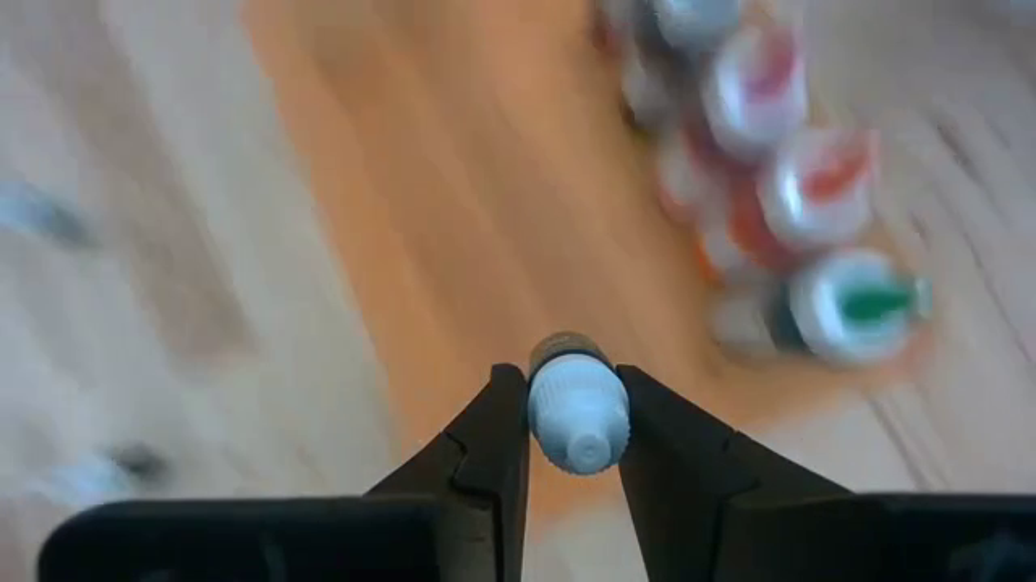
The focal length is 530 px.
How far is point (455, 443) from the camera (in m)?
0.072
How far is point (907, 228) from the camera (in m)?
0.244
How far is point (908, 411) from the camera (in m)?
0.235
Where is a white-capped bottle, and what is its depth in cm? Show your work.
Position in the image: (575, 406)
Edge pixels: (528, 403), (628, 403)
Size in pixels = 628 - 528 = 100 px
Actual size ≈ 1.7 cm
Depth = focal length * actual size / size in pixels = 530 * 1.7 / 100 = 9.0 cm
